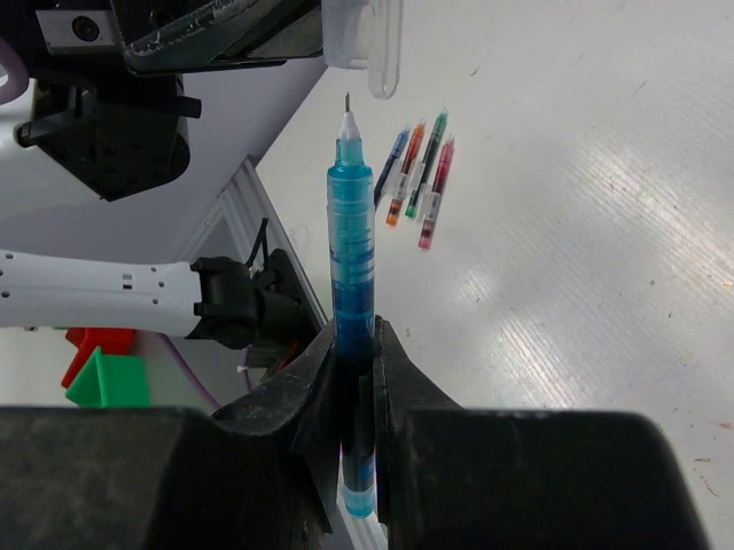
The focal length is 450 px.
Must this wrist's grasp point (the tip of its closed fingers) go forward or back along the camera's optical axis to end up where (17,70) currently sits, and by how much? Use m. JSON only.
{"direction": "forward", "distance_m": 0.042}

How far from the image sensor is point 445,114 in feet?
1.597

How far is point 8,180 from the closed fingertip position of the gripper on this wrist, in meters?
0.219

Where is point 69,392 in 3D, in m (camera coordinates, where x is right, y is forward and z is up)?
(-0.553, 0.802, -0.217)

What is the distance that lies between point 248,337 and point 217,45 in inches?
16.29

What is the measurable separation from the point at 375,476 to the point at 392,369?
0.165ft

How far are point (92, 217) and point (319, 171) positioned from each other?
0.375 metres

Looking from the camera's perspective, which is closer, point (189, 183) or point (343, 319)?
point (343, 319)

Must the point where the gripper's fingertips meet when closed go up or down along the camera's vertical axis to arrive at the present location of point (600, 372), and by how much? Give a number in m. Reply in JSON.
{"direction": "down", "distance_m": 0.059}

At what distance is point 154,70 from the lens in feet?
0.413

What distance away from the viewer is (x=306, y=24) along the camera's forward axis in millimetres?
104

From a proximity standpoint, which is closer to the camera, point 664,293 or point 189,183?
point 664,293

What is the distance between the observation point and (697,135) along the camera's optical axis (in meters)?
0.332

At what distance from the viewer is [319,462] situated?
85 mm

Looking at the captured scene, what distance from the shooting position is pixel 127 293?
0.403 m

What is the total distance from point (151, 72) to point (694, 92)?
38.1 cm

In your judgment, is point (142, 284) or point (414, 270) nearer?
point (142, 284)

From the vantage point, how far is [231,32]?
10.1 centimetres

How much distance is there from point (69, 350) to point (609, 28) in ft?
4.020

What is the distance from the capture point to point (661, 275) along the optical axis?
0.331 meters

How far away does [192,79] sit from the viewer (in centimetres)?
60.3

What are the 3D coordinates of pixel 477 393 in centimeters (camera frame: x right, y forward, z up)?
(9.2, 40.4, -10.9)

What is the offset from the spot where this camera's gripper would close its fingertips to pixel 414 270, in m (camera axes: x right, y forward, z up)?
(0.046, 0.325, 0.020)

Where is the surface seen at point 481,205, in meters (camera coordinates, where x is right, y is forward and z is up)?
(0.103, 0.439, 0.065)

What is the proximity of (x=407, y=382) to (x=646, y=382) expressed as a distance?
305 millimetres

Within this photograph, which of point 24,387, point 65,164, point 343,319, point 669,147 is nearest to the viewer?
point 343,319

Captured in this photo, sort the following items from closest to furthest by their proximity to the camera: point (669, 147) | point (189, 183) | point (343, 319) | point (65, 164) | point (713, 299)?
point (343, 319), point (65, 164), point (713, 299), point (669, 147), point (189, 183)
